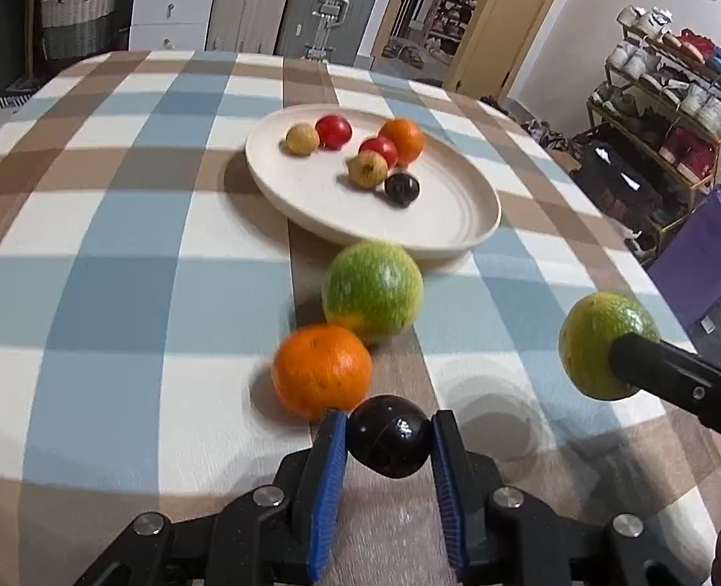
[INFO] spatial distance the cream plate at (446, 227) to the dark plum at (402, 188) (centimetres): 5
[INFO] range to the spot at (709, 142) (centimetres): 105
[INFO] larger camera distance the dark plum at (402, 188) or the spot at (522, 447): dark plum at (402, 188)
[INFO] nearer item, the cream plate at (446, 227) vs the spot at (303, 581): spot at (303, 581)
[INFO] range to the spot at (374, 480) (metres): 0.17
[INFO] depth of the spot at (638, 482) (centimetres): 20
